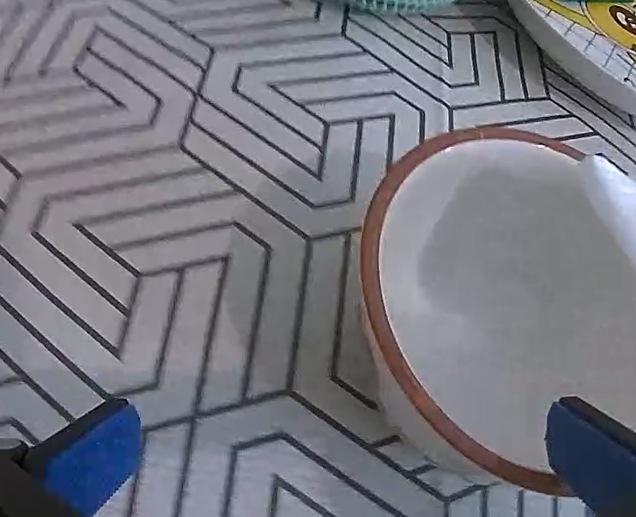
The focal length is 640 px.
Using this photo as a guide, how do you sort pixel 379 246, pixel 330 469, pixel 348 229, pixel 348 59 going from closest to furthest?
pixel 379 246
pixel 330 469
pixel 348 229
pixel 348 59

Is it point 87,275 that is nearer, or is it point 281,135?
point 87,275

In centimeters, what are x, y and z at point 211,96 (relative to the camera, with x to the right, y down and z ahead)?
(-4.5, -6.8, 26.1)

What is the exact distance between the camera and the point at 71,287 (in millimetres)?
206

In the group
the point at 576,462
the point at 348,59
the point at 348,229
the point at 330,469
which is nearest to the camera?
the point at 576,462

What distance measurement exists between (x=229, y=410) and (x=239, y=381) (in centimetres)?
1.0

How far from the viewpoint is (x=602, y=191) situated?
16.0 centimetres

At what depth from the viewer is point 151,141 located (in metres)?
0.243

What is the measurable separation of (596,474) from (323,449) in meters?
0.105

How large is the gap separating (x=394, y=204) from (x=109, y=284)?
100 millimetres

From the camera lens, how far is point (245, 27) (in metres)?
0.287

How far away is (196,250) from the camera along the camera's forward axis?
0.223 meters

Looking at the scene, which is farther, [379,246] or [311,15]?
[311,15]

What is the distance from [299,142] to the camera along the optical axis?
0.259 m

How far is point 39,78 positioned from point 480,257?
192 millimetres

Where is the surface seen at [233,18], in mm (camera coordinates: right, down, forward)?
(-41, -114, 289)

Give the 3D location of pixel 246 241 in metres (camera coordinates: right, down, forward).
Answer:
(-0.026, -0.006, 0.229)

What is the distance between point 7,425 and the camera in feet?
0.583

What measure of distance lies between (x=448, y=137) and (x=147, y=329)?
11.4cm

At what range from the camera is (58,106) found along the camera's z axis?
0.242m

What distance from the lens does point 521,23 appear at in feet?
1.034

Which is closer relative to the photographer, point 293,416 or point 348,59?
point 293,416

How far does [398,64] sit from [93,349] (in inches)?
7.57
